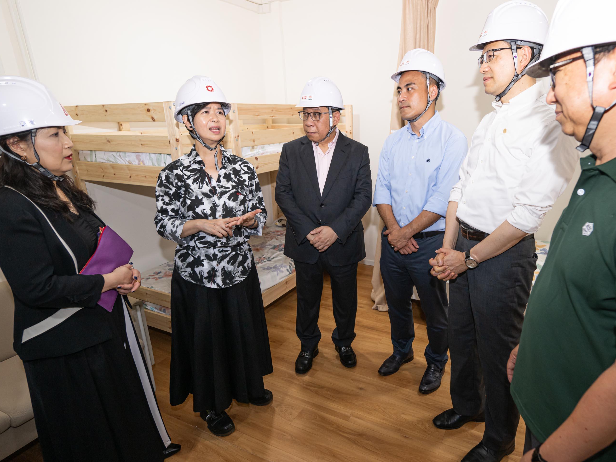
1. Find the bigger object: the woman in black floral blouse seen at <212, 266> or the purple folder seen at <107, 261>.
woman in black floral blouse
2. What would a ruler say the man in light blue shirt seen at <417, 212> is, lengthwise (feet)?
5.9
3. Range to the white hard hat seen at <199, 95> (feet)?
6.2
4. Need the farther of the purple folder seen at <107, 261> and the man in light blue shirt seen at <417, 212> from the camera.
man in light blue shirt
